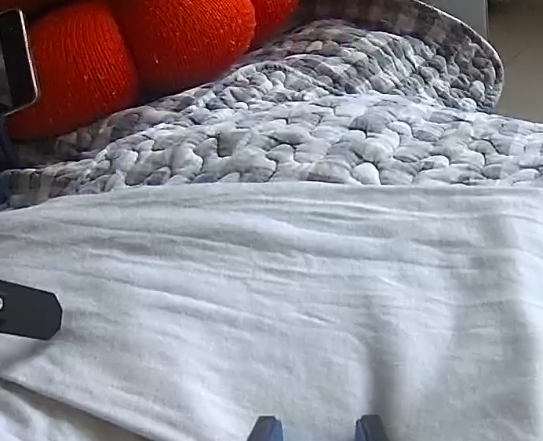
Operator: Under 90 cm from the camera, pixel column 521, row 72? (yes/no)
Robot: no
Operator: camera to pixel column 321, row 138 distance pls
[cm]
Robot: 30.6 cm.
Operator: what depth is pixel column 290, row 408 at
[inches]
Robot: Its depth is about 6.7 in.
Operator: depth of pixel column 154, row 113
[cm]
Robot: It's about 42.6 cm away.
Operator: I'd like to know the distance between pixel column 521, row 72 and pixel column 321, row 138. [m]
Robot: ~1.274 m
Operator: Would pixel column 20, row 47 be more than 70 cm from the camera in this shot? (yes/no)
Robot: no
